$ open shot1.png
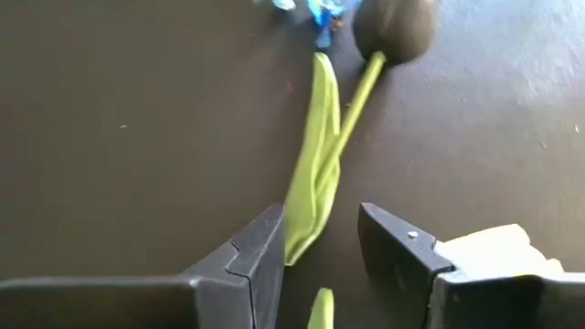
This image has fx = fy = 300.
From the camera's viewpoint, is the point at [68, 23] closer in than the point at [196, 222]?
no
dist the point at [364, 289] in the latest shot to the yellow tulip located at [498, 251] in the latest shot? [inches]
Estimated: 2.2 in.
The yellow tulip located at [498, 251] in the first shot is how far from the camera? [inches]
I'd estimate 4.5 in.
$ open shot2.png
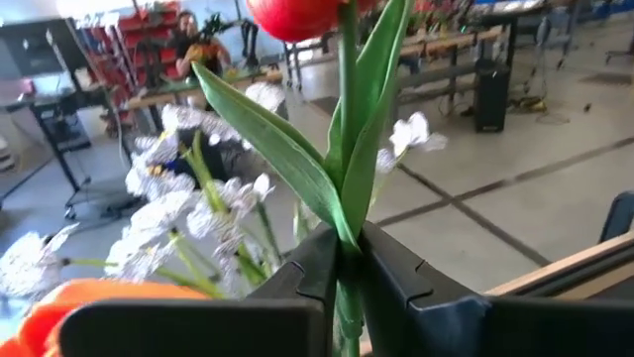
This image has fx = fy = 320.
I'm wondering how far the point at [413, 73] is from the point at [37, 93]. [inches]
Roughly 132.7 in in a straight line.
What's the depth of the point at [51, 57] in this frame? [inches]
Roughly 88.5 in from the viewpoint.
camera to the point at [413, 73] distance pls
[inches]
Close to 135.7 in.
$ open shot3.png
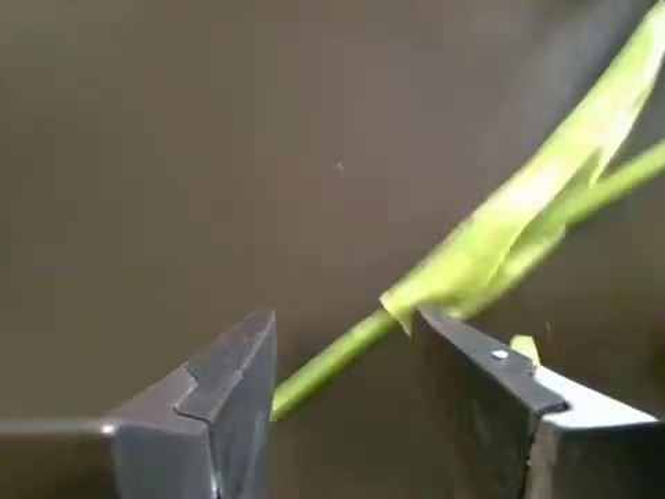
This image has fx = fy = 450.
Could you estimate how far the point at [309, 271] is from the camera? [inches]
I'd estimate 4.9 in.
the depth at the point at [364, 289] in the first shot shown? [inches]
4.4 in, roughly.
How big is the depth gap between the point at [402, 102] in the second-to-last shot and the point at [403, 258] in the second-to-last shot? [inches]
Approximately 142.6 in.
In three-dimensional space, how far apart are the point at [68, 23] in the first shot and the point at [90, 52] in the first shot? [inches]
About 0.9 in, straight-line.
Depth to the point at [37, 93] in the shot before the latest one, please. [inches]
Maybe 95.8 in.
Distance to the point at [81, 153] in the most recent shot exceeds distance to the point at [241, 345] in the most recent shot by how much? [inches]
3.1 in, approximately.
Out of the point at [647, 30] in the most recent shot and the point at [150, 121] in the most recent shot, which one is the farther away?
That's the point at [150, 121] in the most recent shot.
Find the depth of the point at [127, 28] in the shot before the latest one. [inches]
It's 120.5 in away.
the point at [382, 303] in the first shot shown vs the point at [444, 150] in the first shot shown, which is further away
Farther: the point at [444, 150] in the first shot shown
